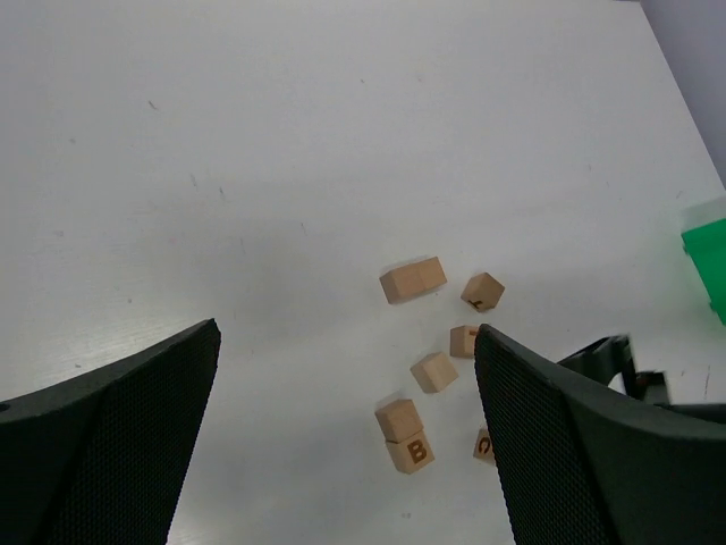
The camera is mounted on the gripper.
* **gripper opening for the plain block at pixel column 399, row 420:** 0.04 m
